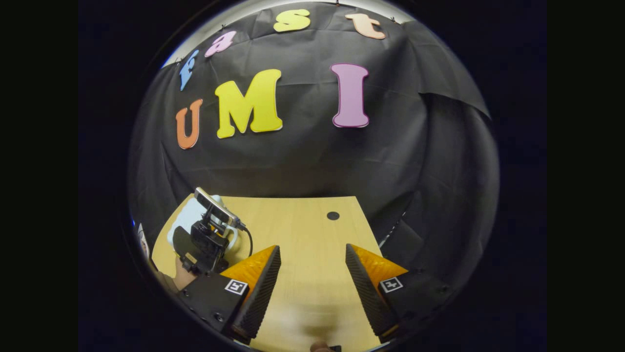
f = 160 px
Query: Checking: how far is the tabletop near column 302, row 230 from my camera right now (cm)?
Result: 56.9 cm
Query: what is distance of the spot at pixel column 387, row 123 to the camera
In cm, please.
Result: 61.9 cm
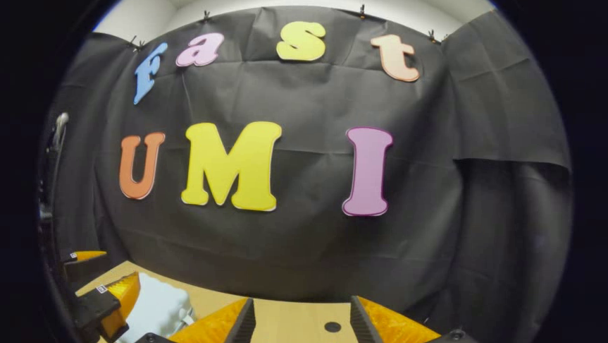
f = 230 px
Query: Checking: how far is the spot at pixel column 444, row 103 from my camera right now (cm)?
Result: 80.0 cm
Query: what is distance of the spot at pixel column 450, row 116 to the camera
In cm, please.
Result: 79.3 cm
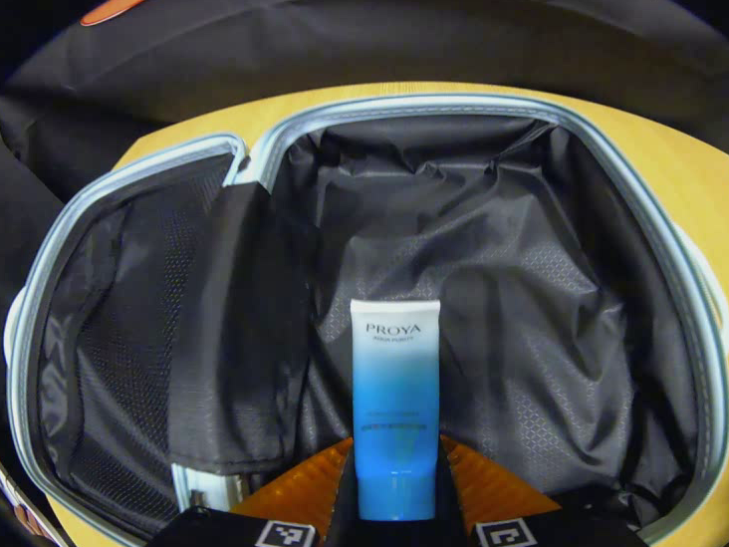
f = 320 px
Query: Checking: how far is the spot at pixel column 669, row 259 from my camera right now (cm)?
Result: 10.7 cm
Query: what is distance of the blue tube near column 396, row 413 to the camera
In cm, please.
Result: 12.1 cm
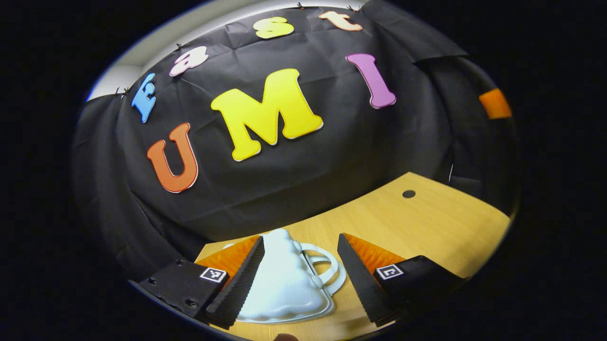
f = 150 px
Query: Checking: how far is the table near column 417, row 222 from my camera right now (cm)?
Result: 34.2 cm
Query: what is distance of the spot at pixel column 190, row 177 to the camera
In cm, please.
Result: 50.6 cm
